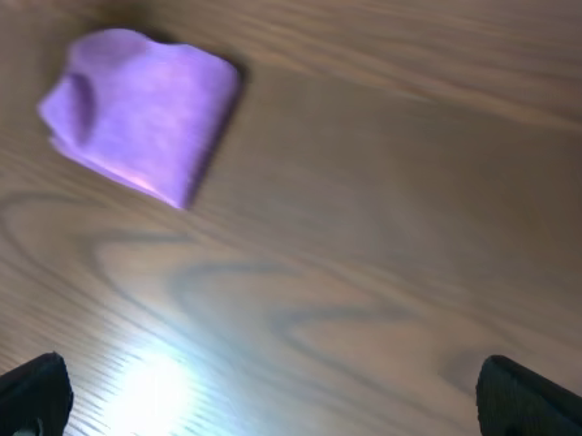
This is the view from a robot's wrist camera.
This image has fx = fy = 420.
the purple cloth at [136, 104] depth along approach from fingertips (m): 0.318
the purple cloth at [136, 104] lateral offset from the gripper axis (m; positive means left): 0.119
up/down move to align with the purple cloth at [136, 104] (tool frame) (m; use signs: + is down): -0.018
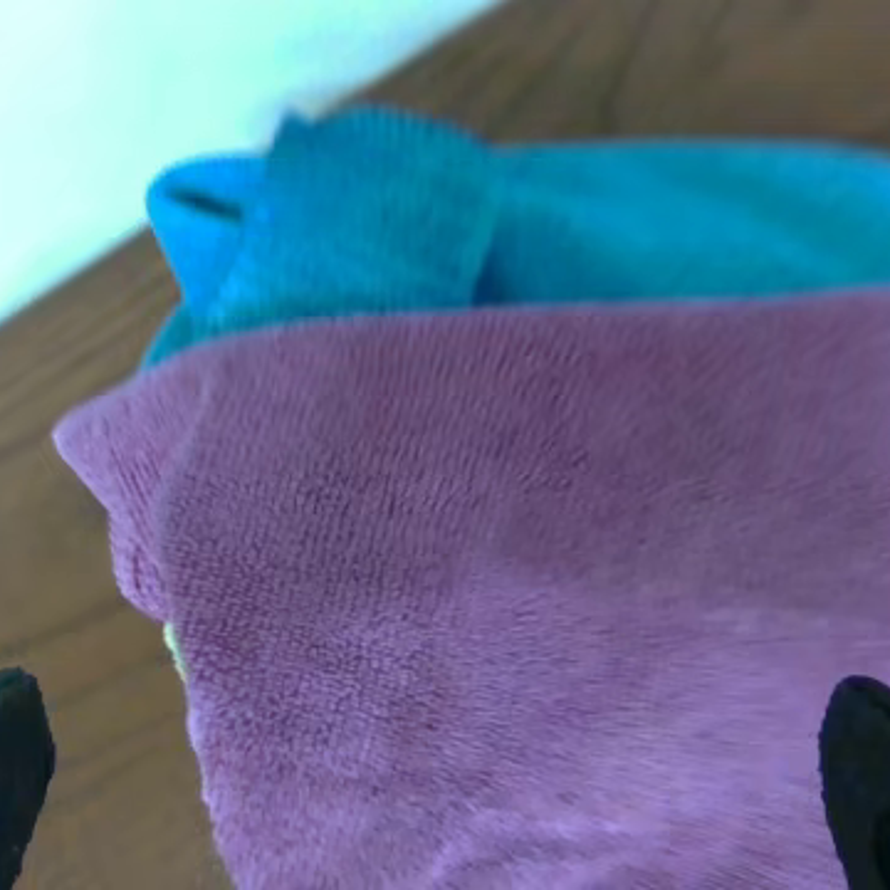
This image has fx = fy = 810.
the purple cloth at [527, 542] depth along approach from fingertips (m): 0.057
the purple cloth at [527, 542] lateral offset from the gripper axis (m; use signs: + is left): -0.019
